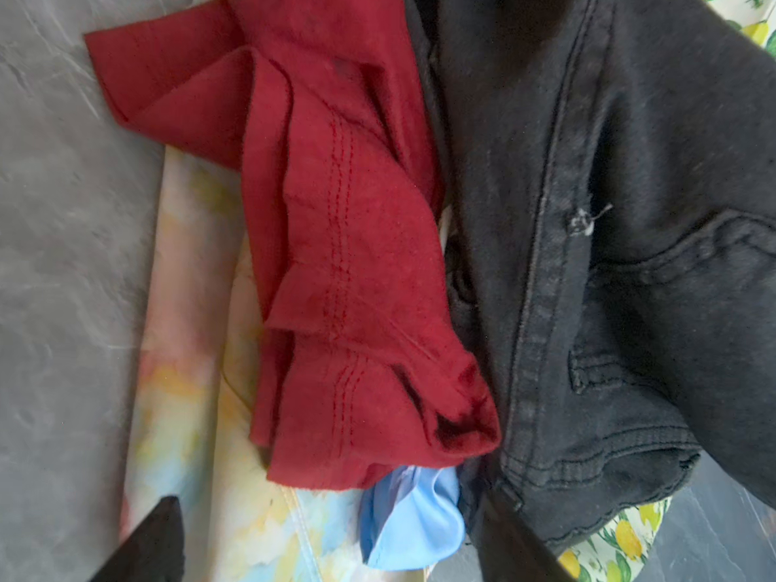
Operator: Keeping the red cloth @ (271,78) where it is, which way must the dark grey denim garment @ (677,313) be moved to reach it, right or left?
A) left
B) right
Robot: A
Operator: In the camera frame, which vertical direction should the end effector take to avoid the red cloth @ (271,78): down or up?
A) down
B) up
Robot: A
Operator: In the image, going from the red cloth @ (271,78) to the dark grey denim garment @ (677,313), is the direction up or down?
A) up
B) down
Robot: B
